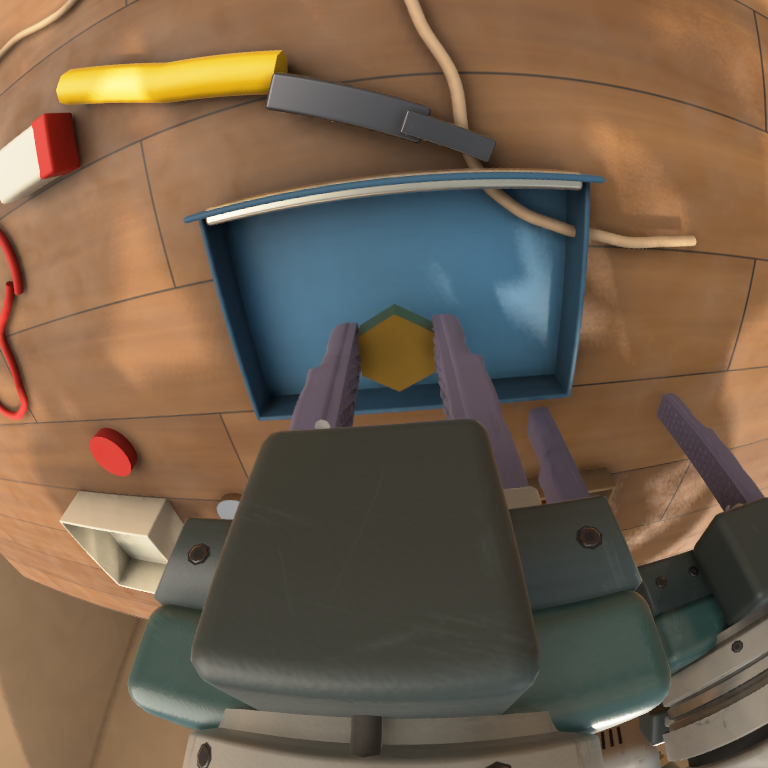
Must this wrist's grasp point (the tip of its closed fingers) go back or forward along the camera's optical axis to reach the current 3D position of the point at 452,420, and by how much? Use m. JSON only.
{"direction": "back", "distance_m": 0.117}

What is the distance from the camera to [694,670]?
69 mm

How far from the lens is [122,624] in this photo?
2107 millimetres

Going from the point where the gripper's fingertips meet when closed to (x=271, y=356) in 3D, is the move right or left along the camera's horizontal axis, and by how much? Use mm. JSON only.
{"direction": "left", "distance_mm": 71}

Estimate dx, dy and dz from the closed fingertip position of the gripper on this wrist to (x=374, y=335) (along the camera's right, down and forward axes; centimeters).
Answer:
(-0.9, 0.1, -1.3)

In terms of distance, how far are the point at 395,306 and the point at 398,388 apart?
1.39 inches

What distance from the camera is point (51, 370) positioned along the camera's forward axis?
232 millimetres

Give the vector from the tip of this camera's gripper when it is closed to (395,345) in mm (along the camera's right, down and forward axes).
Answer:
(-1, 5, -11)

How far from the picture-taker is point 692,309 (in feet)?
0.63

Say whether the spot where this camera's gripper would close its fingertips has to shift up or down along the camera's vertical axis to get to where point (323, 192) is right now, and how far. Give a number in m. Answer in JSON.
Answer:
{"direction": "up", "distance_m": 0.053}

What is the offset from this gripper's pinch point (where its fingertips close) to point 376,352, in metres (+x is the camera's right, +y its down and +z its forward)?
(-0.009, 0.008, -0.009)

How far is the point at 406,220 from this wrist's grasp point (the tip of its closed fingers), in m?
0.06

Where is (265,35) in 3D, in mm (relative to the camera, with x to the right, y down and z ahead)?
(-57, -167, 126)

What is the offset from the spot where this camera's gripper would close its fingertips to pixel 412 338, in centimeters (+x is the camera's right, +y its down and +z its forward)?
(0.6, 0.3, -1.3)

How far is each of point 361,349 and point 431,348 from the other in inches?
1.13

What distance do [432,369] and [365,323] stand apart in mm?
34

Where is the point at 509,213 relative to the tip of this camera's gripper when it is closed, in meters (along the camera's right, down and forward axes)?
(0.056, -0.063, 0.003)

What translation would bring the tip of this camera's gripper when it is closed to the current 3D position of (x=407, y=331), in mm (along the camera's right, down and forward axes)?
(4, 0, -14)

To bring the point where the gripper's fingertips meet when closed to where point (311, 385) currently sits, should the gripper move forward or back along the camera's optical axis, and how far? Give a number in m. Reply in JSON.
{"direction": "back", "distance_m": 0.044}

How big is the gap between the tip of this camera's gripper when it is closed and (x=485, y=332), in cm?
6.4
